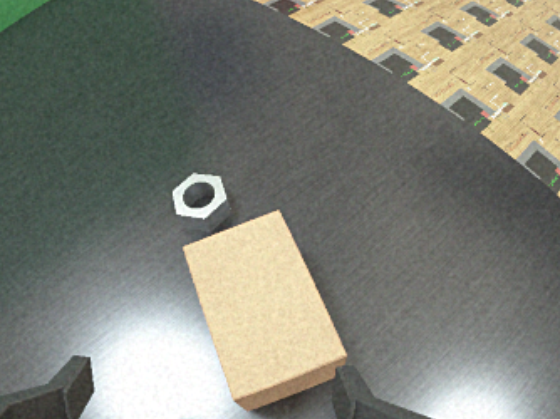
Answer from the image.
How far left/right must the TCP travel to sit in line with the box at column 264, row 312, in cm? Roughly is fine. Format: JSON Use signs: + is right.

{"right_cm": 2}

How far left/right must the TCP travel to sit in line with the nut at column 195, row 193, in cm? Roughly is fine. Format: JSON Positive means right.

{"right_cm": -2}

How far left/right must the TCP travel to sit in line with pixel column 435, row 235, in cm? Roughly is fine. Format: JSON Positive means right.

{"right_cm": 13}

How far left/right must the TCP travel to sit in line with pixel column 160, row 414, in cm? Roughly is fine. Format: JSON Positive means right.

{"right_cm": -3}

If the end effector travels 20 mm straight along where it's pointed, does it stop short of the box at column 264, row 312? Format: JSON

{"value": true}

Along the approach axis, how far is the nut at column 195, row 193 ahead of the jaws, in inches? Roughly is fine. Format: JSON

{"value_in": 5}

